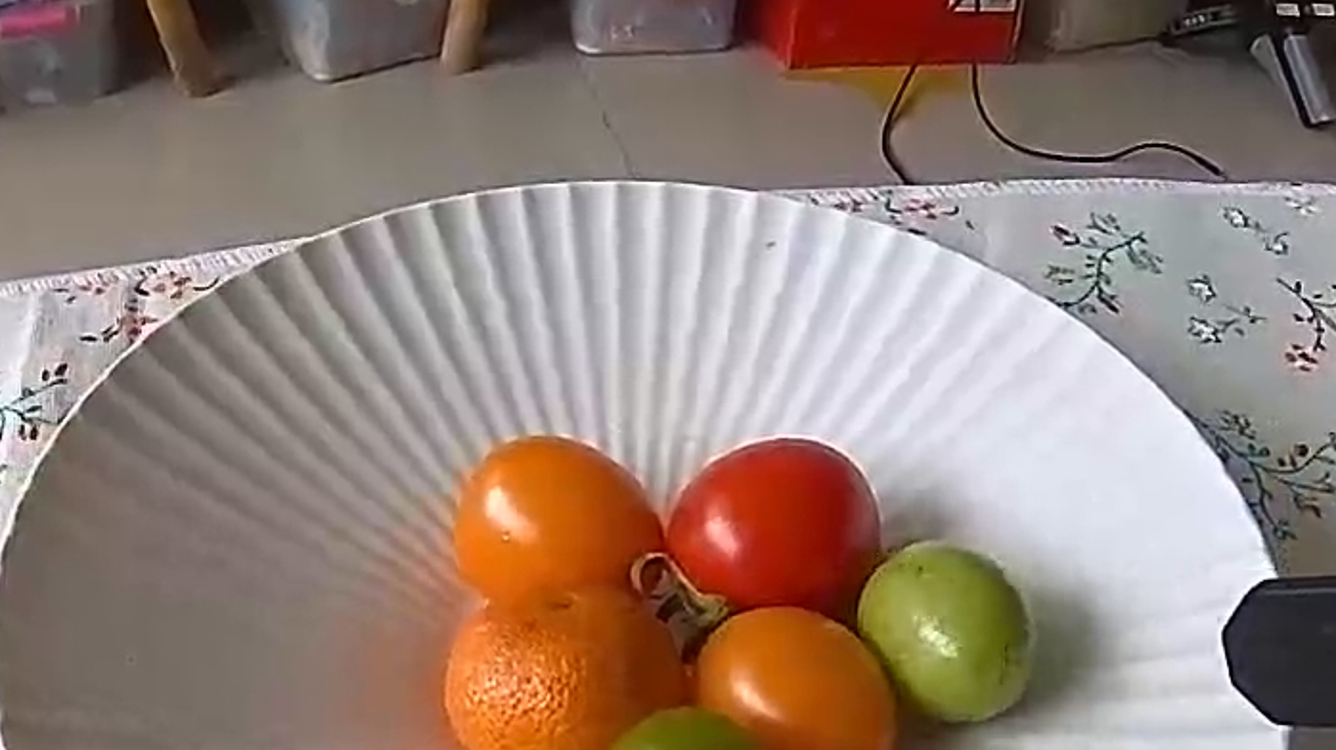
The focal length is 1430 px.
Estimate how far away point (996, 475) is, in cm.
26.1
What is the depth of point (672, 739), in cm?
19.8
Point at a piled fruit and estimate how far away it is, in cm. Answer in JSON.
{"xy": [703, 672], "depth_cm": 21.9}
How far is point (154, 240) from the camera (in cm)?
96.1
